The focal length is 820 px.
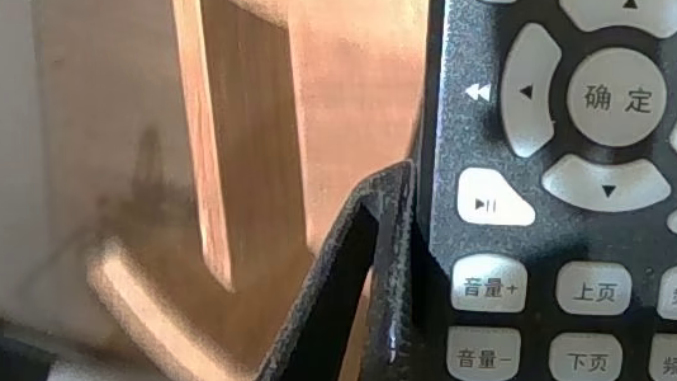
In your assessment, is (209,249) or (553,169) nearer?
(553,169)

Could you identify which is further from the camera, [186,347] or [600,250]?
[186,347]

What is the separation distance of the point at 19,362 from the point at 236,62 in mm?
280

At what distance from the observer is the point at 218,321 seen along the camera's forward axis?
0.362 meters

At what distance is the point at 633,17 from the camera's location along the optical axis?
9.3cm

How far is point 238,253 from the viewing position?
38.4cm

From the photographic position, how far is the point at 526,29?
0.319 ft

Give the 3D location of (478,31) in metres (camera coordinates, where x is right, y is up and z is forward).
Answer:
(0.017, 0.019, 0.099)

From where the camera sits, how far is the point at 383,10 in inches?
11.10

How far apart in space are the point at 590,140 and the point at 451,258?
2.2 cm

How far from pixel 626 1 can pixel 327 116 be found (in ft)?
1.049

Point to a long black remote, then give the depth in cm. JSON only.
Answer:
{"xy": [611, 100], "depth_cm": 9.5}

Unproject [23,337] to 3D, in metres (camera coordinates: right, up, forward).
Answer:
(-0.192, -0.092, 0.554)

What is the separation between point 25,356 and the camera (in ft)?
1.782

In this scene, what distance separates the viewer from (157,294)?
356mm

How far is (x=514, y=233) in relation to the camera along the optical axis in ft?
0.328
